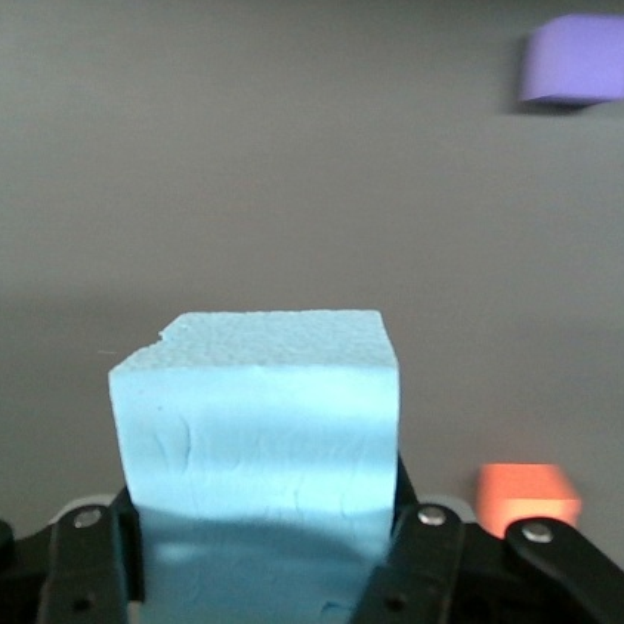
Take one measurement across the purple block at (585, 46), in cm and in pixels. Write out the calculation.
Actual size ≈ 6.7 cm
Opposite edges: (583, 104), (587, 14)
Size in pixels = √((587 - 583)² + (104 - 14)²) = 90 px
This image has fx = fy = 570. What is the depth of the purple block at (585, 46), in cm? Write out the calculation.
Depth = focal length × actual size / size in pixels = 570 × 6.7 / 90 = 42.4 cm
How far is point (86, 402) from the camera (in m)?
0.588
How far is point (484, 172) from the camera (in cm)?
52.0
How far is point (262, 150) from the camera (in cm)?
52.7
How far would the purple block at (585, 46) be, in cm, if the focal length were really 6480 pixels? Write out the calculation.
Depth = focal length × actual size / size in pixels = 6480 × 6.7 / 90 = 482.4 cm
